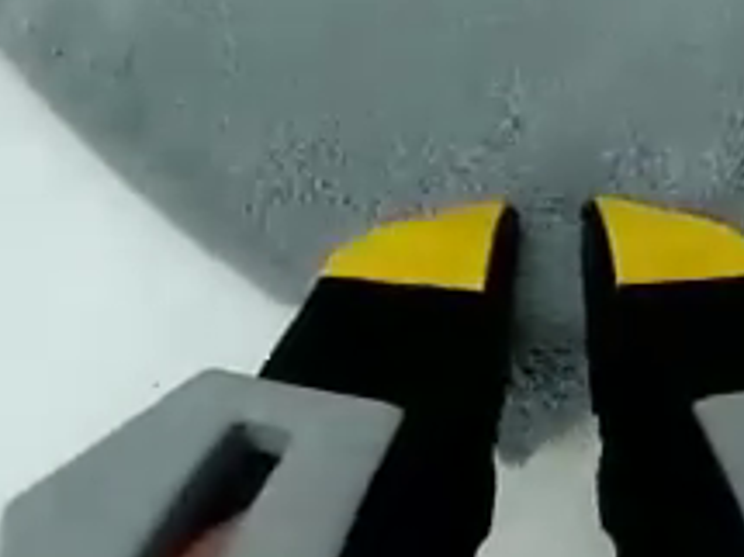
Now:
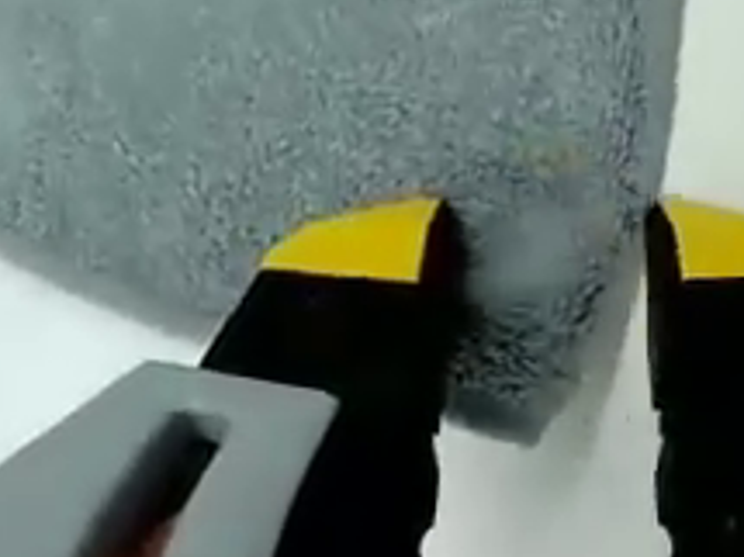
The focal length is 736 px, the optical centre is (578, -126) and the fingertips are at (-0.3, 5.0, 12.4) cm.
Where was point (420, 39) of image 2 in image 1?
[553, 60]
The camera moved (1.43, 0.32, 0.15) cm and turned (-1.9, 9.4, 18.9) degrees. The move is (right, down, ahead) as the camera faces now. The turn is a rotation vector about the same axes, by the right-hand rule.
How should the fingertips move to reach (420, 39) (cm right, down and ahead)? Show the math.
Same point in image 1: (553, 60)
Lens distortion: too large to triangulate
Estimated depth ≈ 13.7 cm
Right of the camera = (x − centre x) × depth ÷ focal length = (420 − 578) × 13.7 ÷ 736 = -2.9 cm
Down from the camera = (y − centre y) × depth ÷ focal length = (39 − (-126)) × 13.7 ÷ 736 = 3.1 cm
From the fingertips = (right, down, depth) − fingertips = (-2.9, 3.1, 13.7) − (-0.3, 5.0, 12.4) = (-2.6, -1.9, 1.3) cm
Would the fingertips close on that exact spot? no
